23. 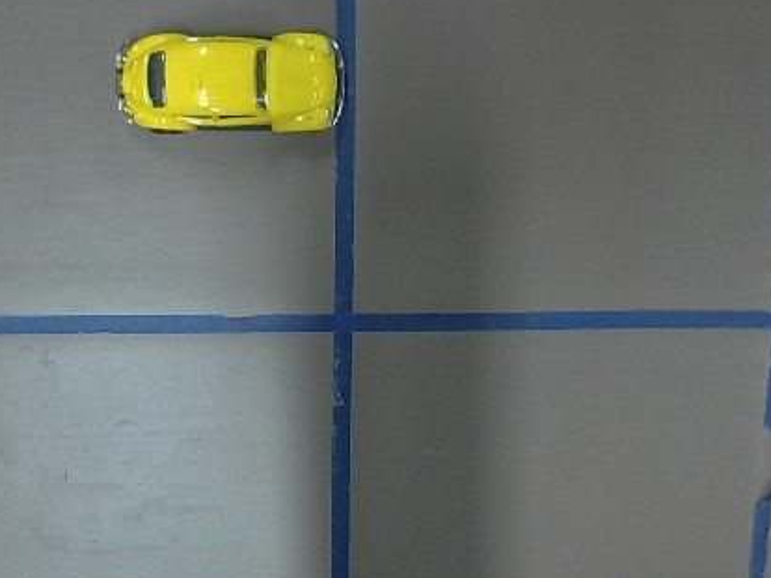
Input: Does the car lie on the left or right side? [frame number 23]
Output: Left.
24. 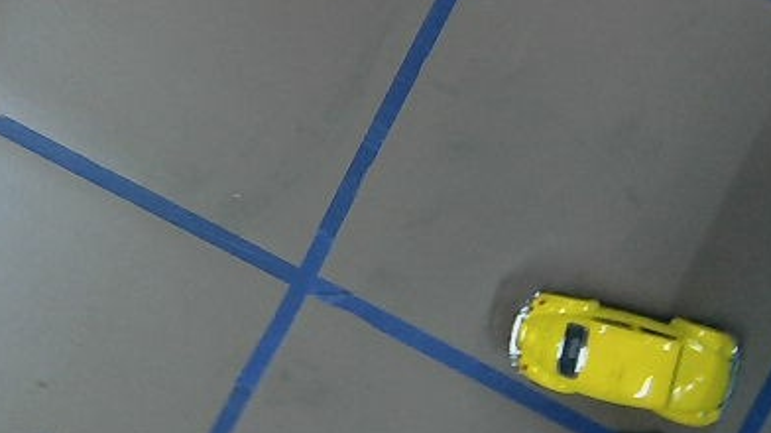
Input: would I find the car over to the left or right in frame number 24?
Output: Right.
